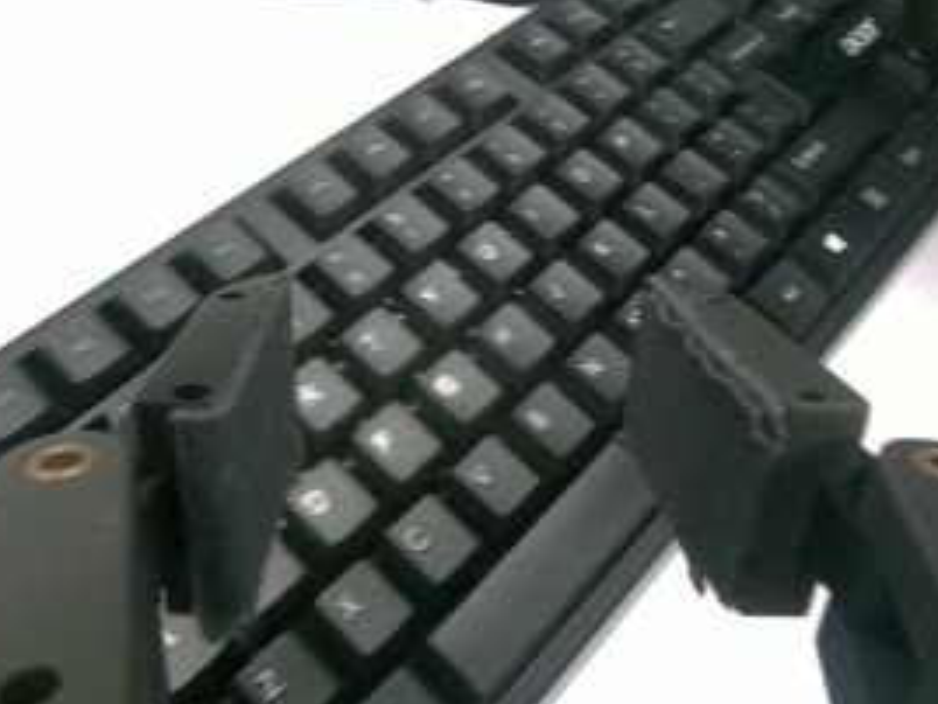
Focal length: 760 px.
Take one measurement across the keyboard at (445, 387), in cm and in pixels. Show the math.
True size ≈ 13.1 cm
Opposite edges: (298, 158), (601, 629)
Apparent size = √((601 - 298)² + (629 - 158)²) = 560 px
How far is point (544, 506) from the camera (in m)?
0.16
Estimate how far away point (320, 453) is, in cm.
15.5
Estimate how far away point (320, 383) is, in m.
0.16
